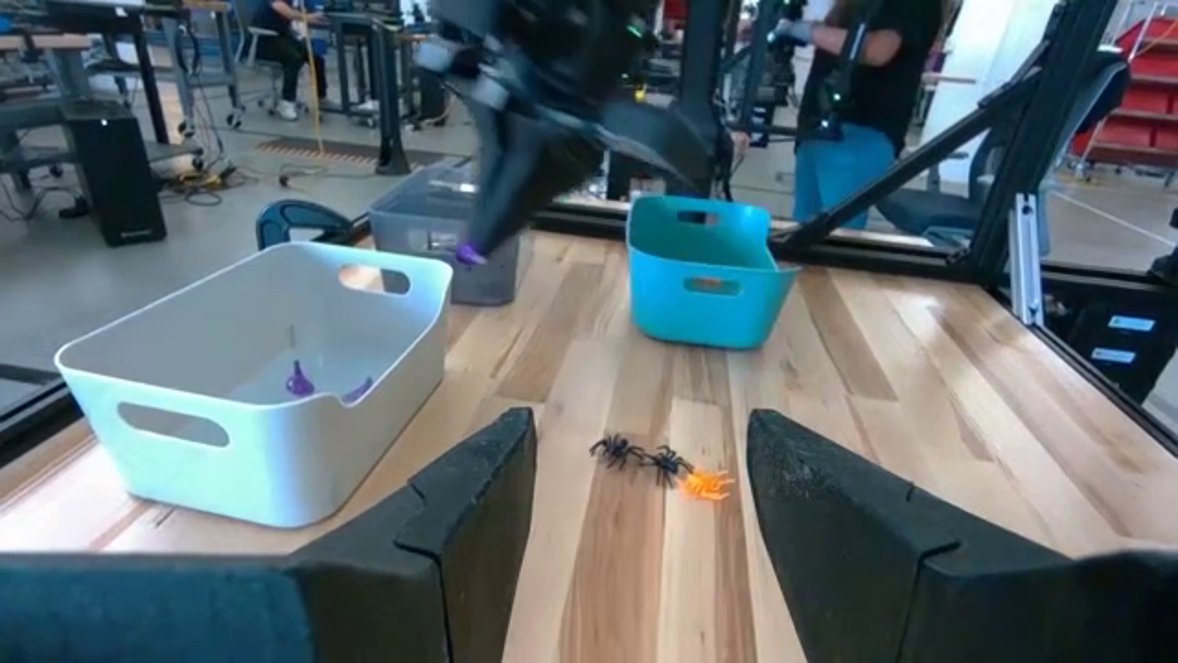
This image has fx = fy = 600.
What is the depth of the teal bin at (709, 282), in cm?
47.4
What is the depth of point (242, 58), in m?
4.771
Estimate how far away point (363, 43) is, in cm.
461.1
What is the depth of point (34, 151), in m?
3.132
